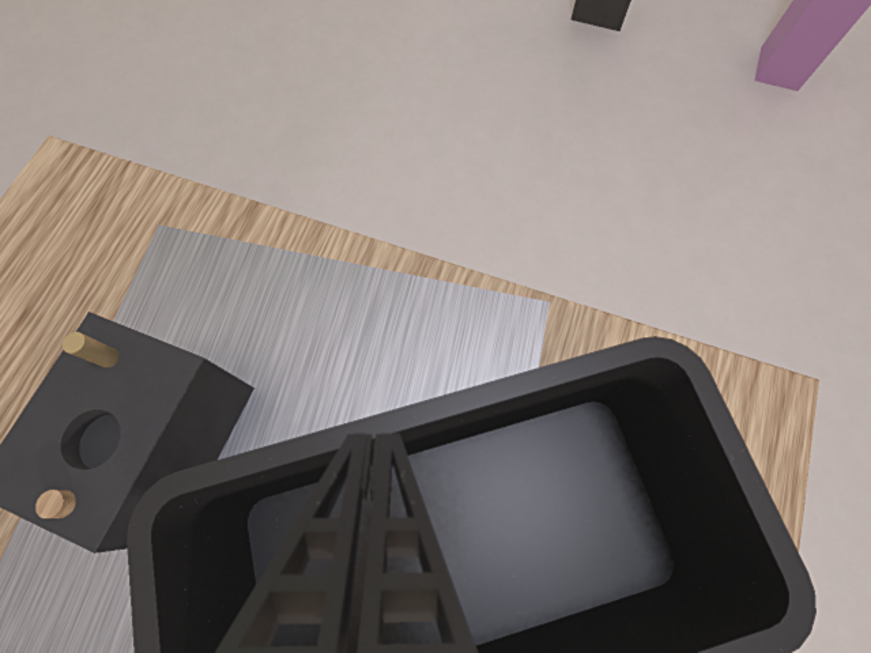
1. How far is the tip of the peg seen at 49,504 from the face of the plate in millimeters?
8
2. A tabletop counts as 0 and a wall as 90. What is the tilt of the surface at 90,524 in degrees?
0
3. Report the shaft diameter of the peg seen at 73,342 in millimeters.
10
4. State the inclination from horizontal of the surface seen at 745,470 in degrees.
0
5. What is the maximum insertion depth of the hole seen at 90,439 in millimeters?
12
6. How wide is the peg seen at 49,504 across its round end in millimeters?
11
